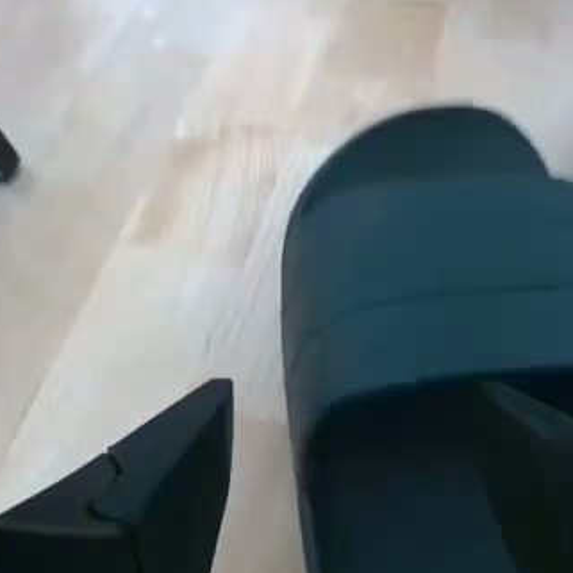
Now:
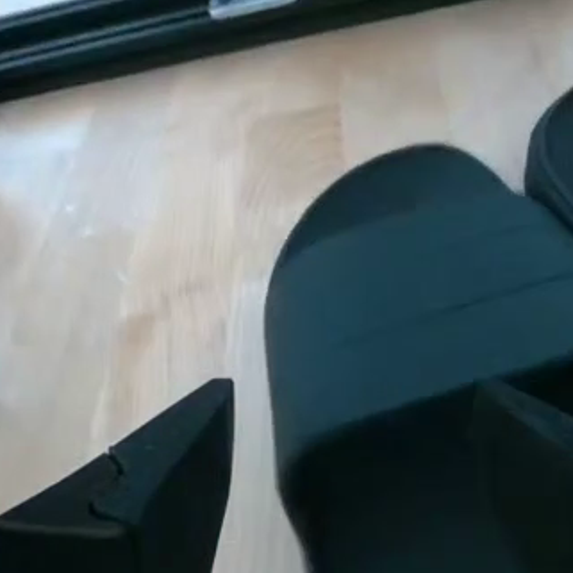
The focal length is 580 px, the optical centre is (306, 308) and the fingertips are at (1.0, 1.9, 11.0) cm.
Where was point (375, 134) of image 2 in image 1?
[476, 48]
